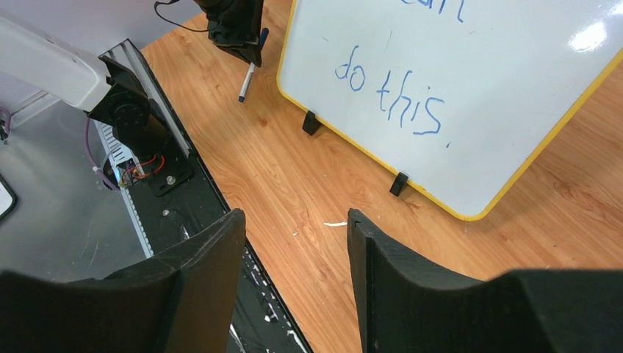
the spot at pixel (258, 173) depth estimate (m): 0.475
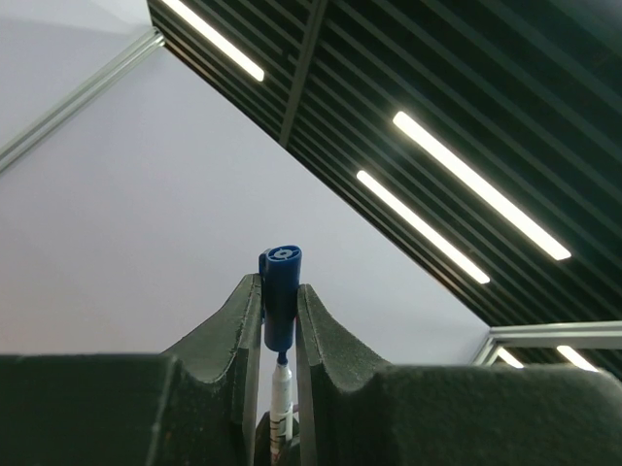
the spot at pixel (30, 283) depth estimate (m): 0.769
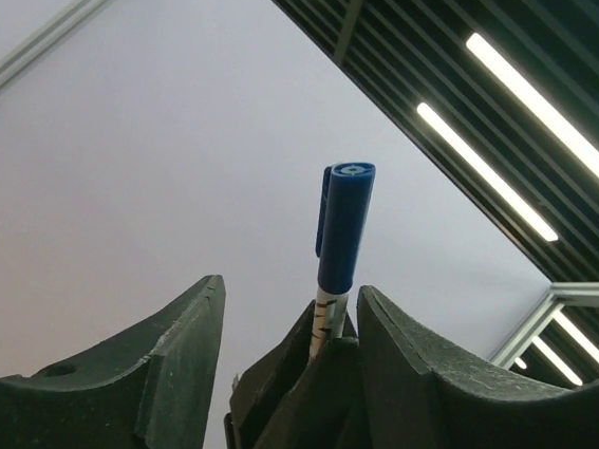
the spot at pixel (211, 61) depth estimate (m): 0.871
